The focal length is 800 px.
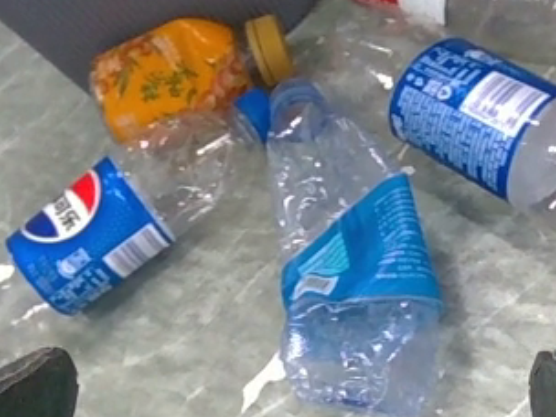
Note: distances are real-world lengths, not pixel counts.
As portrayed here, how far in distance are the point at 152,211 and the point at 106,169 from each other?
38 mm

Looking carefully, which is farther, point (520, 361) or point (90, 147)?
point (90, 147)

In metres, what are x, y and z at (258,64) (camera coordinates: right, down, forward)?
(-0.010, -0.084, 0.479)

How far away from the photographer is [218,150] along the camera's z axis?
1.525 feet

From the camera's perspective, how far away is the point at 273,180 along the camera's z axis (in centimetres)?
42.5

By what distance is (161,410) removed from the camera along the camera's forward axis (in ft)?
1.366

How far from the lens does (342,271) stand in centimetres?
36.8

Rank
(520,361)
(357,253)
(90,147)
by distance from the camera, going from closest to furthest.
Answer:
(520,361)
(357,253)
(90,147)

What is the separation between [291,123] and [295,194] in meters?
0.039

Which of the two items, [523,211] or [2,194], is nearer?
[523,211]

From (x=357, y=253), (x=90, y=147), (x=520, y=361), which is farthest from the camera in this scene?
(x=90, y=147)

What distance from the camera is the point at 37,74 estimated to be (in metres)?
0.645

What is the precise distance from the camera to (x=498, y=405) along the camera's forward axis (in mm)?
333

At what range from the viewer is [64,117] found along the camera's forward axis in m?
0.597

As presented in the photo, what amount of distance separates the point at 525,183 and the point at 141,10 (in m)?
0.263

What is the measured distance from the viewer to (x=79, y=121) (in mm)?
586

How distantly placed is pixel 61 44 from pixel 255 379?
25.1 centimetres

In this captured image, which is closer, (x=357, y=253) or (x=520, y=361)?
(x=520, y=361)

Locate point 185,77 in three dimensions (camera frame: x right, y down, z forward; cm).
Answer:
(-5.3, -7.6, 47.9)

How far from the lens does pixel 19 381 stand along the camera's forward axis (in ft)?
0.417

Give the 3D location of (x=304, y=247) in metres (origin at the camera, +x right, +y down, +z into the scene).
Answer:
(0.014, 0.020, 0.404)

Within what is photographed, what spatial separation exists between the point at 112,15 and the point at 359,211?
21.3cm

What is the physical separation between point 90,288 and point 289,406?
5.51 inches
